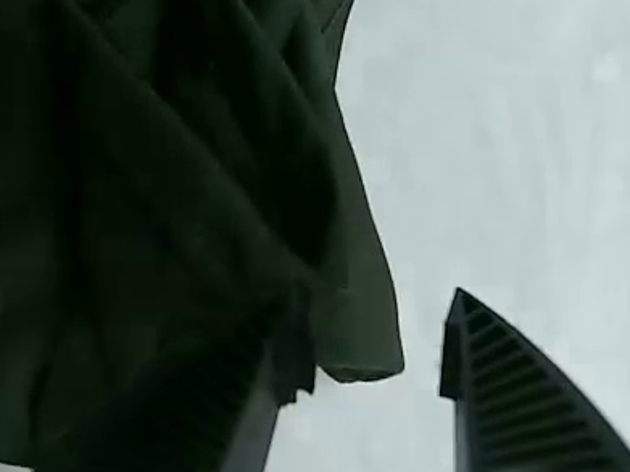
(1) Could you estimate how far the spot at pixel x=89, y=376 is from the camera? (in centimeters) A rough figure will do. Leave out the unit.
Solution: 19
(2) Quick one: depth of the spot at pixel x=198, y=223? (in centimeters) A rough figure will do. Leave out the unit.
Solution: 17
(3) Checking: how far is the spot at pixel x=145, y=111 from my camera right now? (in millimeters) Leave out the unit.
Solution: 170
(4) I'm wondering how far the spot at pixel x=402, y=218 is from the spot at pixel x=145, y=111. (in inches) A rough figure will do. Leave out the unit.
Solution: 3
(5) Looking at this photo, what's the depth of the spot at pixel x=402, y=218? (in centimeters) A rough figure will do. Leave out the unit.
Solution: 20
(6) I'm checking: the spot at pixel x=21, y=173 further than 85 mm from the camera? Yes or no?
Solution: yes
